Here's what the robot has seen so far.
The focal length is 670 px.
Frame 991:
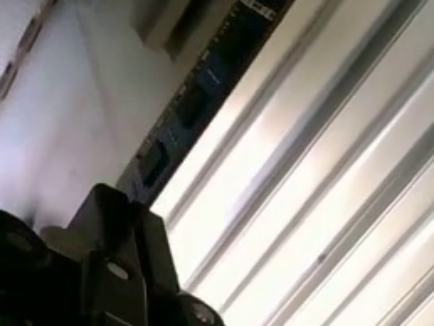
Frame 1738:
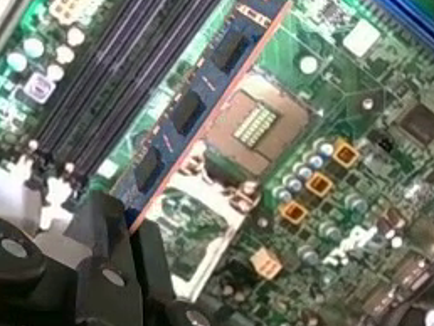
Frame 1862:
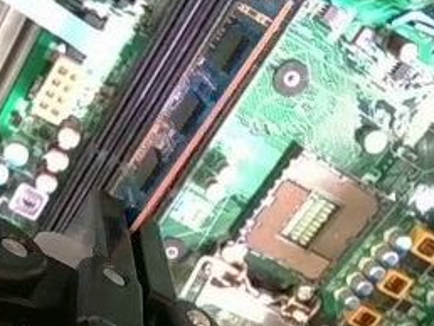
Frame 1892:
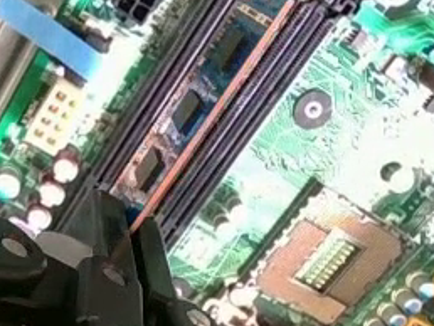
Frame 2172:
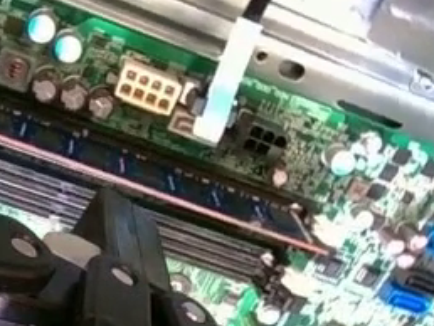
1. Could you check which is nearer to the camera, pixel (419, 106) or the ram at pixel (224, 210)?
ram at pixel (224, 210)
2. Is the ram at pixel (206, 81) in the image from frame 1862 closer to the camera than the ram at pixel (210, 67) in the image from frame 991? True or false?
false
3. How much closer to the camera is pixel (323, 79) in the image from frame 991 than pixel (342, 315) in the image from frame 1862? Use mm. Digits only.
47
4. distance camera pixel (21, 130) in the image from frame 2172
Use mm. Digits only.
191
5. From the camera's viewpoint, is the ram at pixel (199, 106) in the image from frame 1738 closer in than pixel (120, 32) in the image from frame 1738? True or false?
true
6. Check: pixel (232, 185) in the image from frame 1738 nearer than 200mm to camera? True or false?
false
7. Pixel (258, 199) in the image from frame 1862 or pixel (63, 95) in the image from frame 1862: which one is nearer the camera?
pixel (63, 95) in the image from frame 1862
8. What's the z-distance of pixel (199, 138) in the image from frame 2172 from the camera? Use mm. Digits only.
219
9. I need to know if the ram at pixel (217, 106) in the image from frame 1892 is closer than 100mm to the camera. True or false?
false
